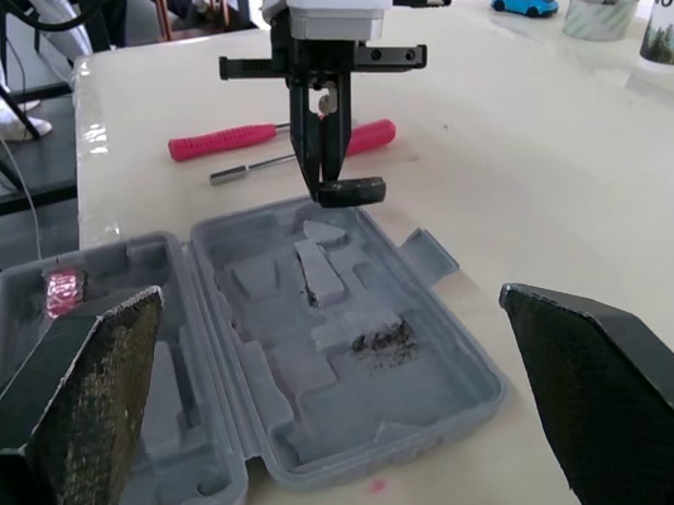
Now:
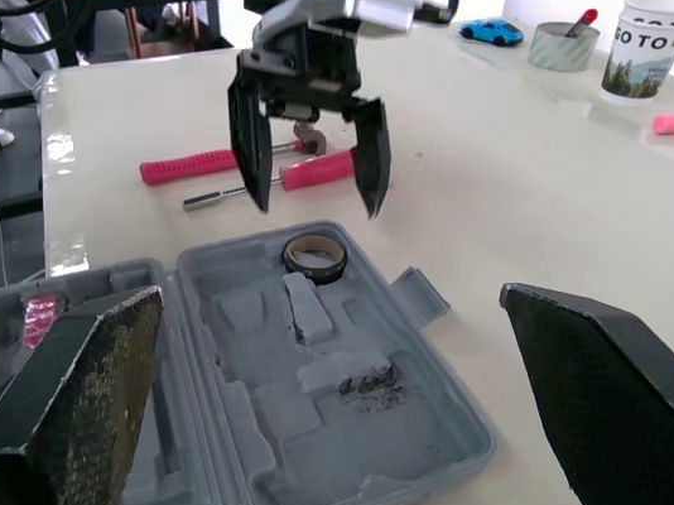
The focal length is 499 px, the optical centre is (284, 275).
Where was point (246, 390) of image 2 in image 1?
[262, 350]
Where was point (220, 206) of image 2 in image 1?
[244, 179]
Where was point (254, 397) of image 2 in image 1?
[270, 356]
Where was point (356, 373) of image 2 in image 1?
[368, 330]
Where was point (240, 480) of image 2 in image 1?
[259, 431]
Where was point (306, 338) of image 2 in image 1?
[318, 301]
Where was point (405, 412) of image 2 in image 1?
[418, 369]
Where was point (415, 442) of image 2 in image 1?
[427, 397]
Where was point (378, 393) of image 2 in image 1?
[390, 349]
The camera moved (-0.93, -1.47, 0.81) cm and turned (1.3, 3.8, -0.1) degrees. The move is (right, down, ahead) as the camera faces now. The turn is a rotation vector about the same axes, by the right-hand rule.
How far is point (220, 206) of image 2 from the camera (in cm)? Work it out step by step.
Same point in image 1: (244, 179)
Lens distortion: small
Corrected for the turn = (244, 179) rotated by (-1.3, -3.8, 0.1) degrees = (211, 190)
Parallax in y = 190 - 206 = -16 px
Pixels from centre = 190 - 275 = -85 px
Depth = (focal length * move down - pixels from centre * move ahead) / parallax = (499 * (-1.47) - (-85) * 0.81) / (-16) = (-733.53 - (-68.85)) / (-16) = -664.68 / (-16) = 41.5 cm
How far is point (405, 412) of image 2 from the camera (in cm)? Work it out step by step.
Same point in image 1: (418, 369)
Lens distortion: small
Corrected for the turn = (418, 369) rotated by (-1.3, -3.8, 0.1) degrees = (383, 379)
Parallax in y = 379 - 412 = -33 px
Pixels from centre = 379 - 275 = 104 px
Depth = (focal length * move down - pixels from centre * move ahead) / parallax = (499 * (-1.47) - 104 * 0.81) / (-33) = (-733.53 - 84.24) / (-33) = -817.77 / (-33) = 24.8 cm
